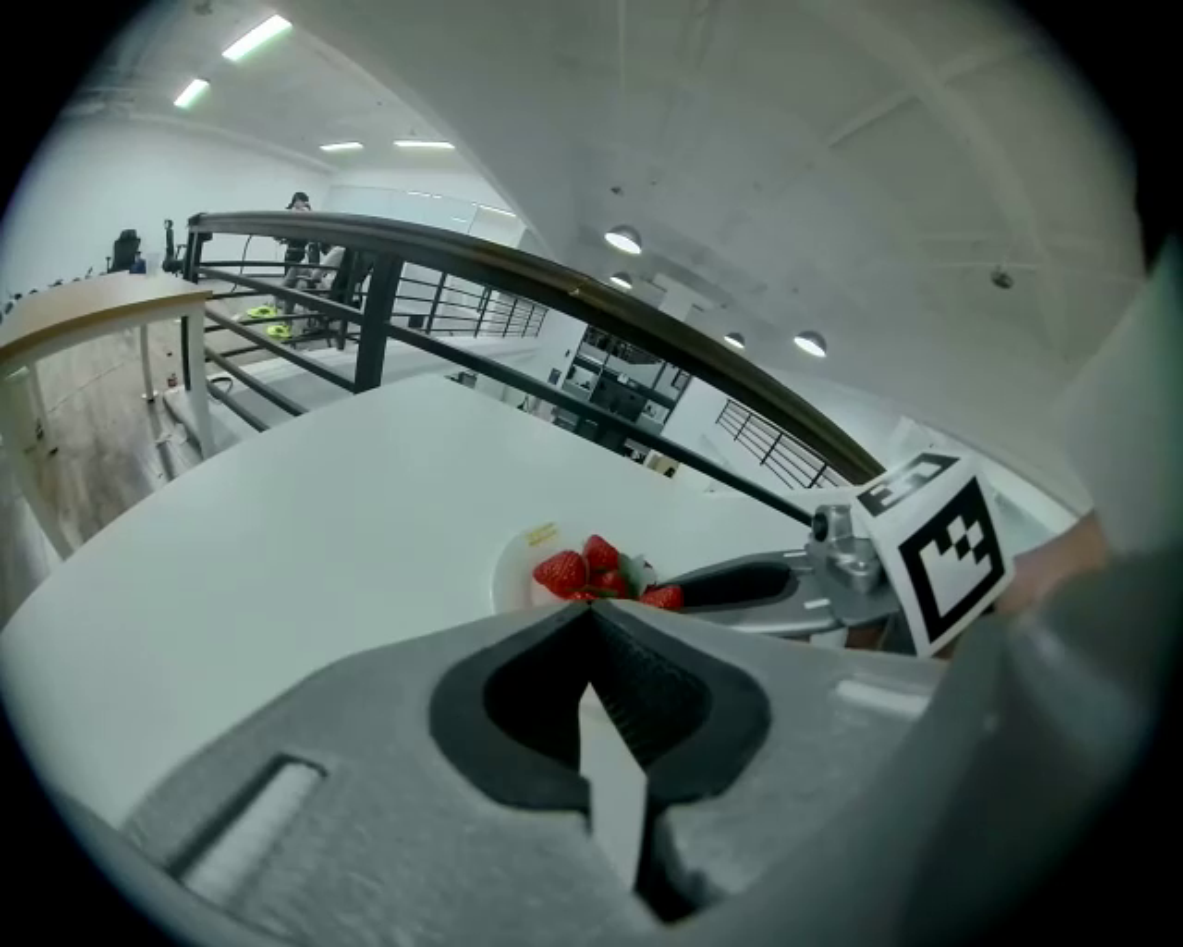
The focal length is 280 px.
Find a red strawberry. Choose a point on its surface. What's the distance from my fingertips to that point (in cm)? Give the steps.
Where the fingertips would meet: at (608, 594), depth ≈ 11.0 cm
Red strawberry: at (564, 574), depth ≈ 18.1 cm
Forward = object depth - fingertip depth = 18.1 - 11.0 = 7.1 cm
Right of the fingertips ≈ -2.5 cm
Down from the fingertips ≈ 1.9 cm
Straight-line distance = √(forward² + right² + down²) = √(7.1² + (-2.5)² + 1.9²) = 7.8 cm
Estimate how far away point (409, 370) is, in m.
2.641
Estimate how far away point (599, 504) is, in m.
0.340
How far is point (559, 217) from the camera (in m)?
3.947
